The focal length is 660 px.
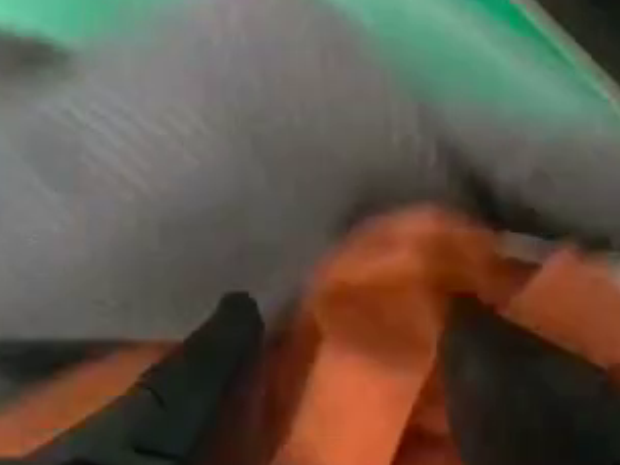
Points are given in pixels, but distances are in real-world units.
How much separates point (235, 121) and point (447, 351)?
51 millimetres

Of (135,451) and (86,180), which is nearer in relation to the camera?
(135,451)

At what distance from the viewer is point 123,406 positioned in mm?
68

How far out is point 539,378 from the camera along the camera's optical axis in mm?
75

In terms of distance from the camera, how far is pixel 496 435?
8.3cm

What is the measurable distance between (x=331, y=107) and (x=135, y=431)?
0.065 meters

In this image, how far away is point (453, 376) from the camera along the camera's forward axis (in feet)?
0.316

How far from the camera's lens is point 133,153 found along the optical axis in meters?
0.114

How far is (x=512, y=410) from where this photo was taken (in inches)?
3.06

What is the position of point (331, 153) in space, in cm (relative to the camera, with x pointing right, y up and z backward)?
(0.3, 1.3, -11.1)

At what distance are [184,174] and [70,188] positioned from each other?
21mm

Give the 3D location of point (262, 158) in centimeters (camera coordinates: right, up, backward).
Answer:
(-0.8, 1.3, -11.1)

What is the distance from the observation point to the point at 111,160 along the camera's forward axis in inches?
4.50

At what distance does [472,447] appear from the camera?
0.298 feet

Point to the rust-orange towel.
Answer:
(374, 359)

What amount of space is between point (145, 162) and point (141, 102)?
0.011 meters

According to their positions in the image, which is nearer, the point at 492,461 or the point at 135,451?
the point at 135,451

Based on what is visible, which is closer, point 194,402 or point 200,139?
point 194,402
